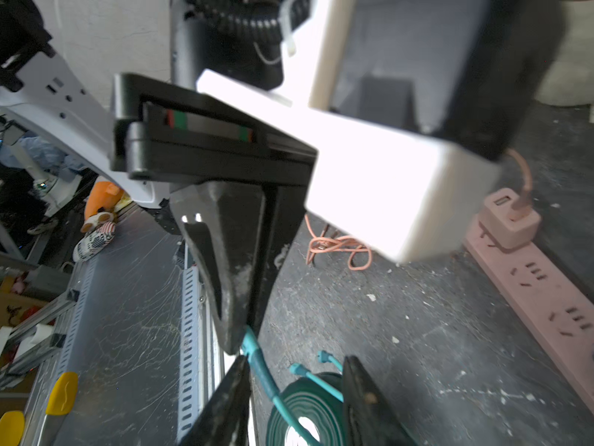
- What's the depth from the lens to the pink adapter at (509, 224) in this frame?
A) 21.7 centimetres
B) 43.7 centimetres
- A
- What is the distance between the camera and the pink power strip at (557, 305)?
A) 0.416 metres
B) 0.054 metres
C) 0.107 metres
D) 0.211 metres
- D
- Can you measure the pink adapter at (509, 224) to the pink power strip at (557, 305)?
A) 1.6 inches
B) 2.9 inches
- B
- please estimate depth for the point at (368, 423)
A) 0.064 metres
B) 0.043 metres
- A
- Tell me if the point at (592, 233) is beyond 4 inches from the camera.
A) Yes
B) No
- A
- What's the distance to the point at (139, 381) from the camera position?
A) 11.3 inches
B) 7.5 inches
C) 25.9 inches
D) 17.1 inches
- D
